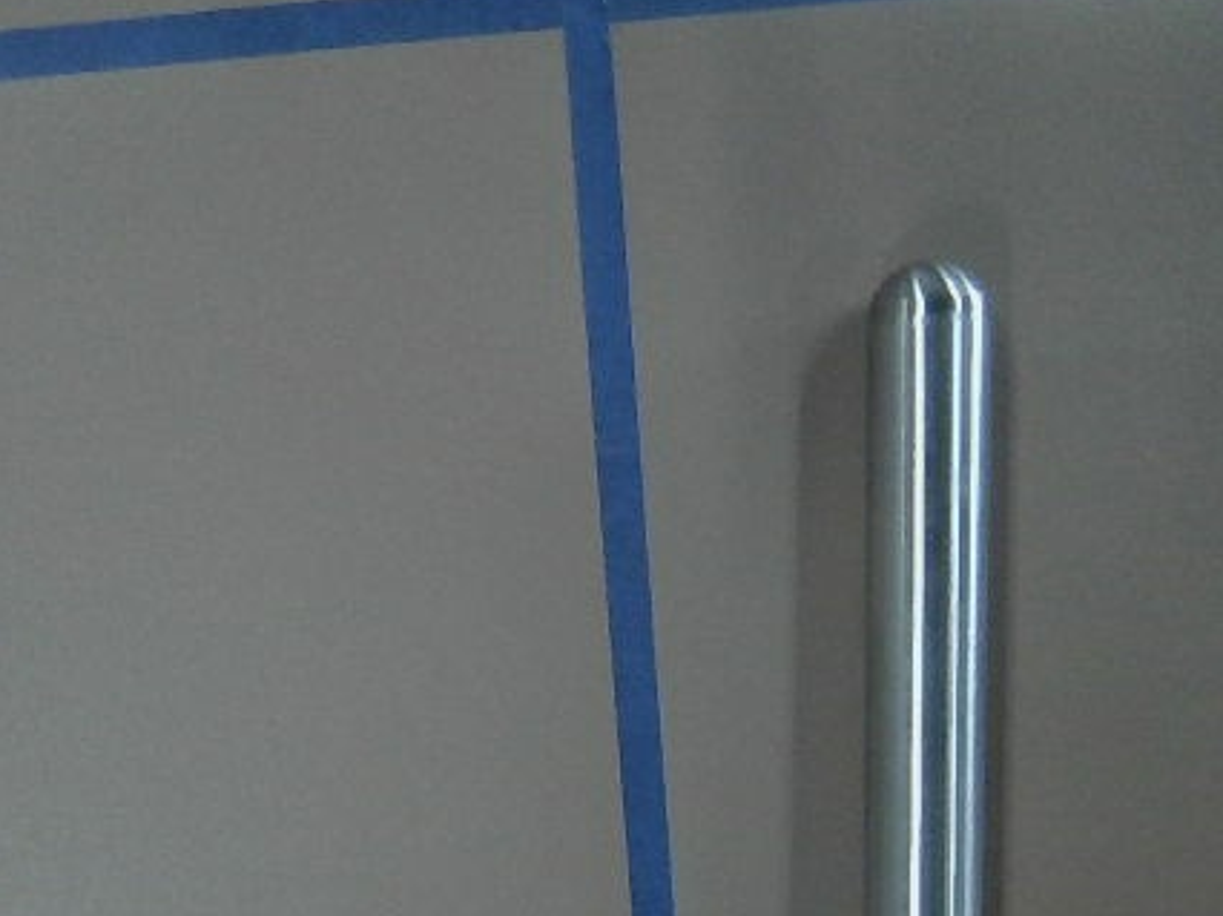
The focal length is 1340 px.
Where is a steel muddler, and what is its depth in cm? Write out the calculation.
Position in the image: (925, 702)
Opposite edges: (868, 750), (986, 750)
Apparent size = 986 - 868 = 118 px
Physical size ≈ 2.4 cm
Depth = focal length × physical size / apparent size = 1340 × 2.4 / 118 = 27.3 cm
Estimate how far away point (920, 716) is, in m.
0.28
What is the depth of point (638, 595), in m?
0.30
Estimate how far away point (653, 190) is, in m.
0.28
